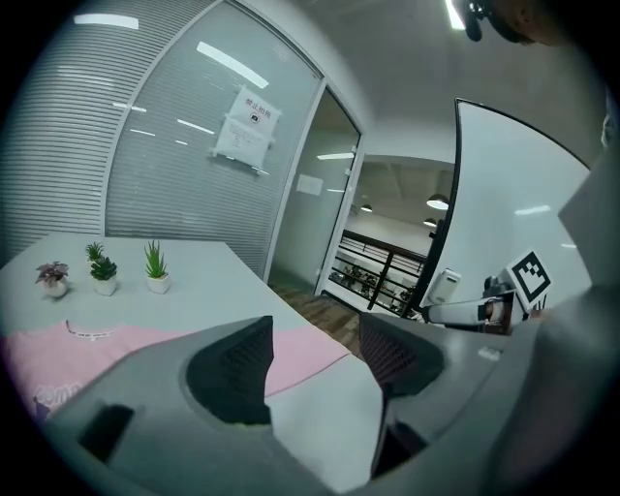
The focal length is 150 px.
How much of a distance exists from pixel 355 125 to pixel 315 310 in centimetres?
234.8

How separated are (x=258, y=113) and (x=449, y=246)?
1.201 metres

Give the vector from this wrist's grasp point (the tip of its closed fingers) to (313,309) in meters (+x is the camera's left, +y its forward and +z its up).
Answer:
(0.021, 1.532, -0.700)

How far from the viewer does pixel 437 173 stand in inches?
80.86

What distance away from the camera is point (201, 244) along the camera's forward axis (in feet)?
2.148

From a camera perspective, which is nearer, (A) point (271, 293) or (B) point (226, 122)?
(A) point (271, 293)

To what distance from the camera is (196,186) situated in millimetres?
638

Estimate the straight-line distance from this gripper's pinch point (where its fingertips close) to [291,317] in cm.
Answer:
30.6

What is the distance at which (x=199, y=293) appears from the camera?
1.089ft

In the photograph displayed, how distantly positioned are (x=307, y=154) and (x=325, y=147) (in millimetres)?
278

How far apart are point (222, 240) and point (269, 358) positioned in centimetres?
97.2

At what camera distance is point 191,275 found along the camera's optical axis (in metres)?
0.389

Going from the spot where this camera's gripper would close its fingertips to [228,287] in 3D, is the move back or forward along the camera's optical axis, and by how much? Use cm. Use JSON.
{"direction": "forward", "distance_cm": 29.9}

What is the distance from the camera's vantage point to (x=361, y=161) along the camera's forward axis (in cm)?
178.5

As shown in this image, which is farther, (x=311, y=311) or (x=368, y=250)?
(x=368, y=250)

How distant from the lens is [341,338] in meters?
1.256

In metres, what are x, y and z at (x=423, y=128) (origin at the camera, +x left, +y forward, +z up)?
(-1.464, 1.361, 1.579)

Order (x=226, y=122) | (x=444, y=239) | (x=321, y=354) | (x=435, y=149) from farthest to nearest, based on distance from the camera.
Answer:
1. (x=435, y=149)
2. (x=226, y=122)
3. (x=444, y=239)
4. (x=321, y=354)

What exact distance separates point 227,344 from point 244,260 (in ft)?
3.597

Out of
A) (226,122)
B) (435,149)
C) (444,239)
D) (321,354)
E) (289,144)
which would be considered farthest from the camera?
(435,149)

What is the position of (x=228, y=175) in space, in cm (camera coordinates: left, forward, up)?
(51.6, 75.1, 41.9)

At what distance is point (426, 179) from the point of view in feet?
7.523

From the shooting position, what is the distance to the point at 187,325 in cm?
22.6

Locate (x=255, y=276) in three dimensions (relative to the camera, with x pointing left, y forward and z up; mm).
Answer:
(227, 530, -118)

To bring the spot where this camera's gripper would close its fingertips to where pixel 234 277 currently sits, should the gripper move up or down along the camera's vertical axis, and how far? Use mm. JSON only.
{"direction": "down", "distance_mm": 60}

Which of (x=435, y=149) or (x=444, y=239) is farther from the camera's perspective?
(x=435, y=149)

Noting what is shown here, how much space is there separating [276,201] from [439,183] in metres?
3.020
